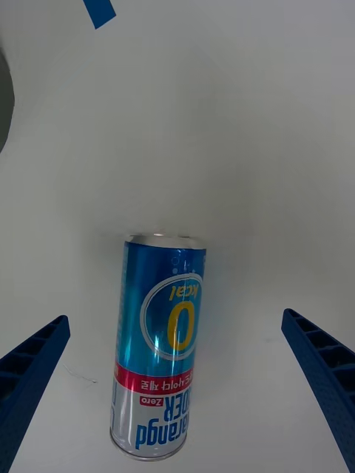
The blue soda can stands 5 cm high.
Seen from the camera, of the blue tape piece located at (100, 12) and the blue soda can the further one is the blue tape piece.
